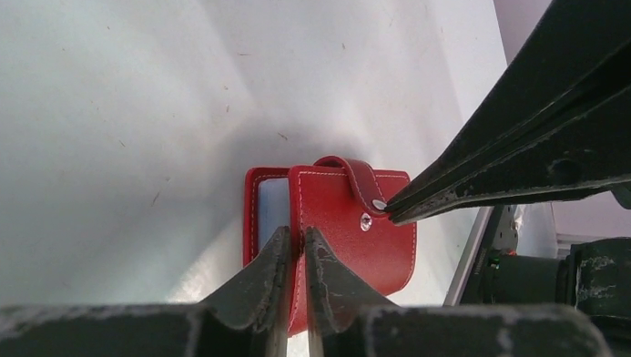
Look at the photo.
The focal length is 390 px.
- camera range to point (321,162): 18.8 cm
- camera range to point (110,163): 12.6 cm
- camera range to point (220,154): 16.0 cm
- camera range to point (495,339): 3.2 cm
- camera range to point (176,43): 14.6 cm
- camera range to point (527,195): 15.3 cm
